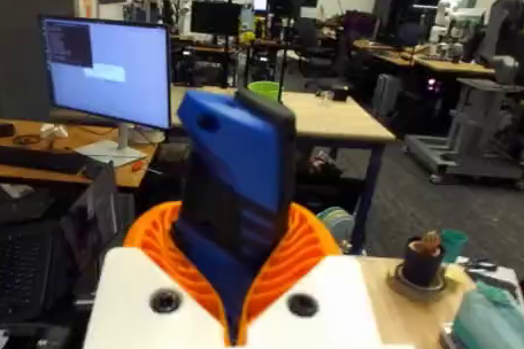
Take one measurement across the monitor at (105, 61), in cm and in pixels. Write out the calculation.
Physical size ≈ 40.3 cm
Endpoints: (102, 115), (109, 20)
Size in pixels = √((109 - 102)² + (115 - 20)²) = 95 px
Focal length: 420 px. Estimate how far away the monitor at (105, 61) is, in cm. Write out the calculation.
Distance from the camera = focal length · physical size / size in pixels = 420 · 40.3 / 95 = 178.2 cm
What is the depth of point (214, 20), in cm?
533.7
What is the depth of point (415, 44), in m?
6.279
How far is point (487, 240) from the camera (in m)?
3.085
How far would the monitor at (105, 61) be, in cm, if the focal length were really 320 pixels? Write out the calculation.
Distance from the camera = focal length · physical size / size in pixels = 320 · 40.3 / 95 = 135.7 cm
